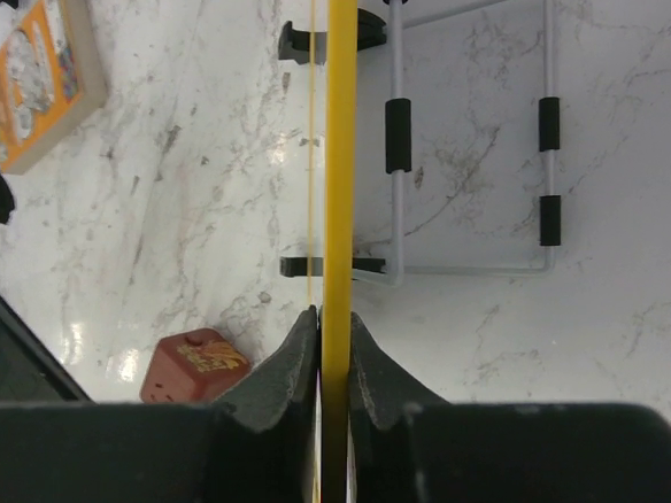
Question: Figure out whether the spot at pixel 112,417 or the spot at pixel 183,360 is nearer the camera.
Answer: The spot at pixel 112,417

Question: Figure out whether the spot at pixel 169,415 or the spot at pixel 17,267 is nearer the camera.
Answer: The spot at pixel 169,415

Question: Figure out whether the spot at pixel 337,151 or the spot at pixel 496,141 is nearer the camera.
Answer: The spot at pixel 337,151

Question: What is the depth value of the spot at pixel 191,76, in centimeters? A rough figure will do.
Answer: Around 39 cm

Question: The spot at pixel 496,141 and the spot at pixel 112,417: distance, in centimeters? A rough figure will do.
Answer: Around 26 cm

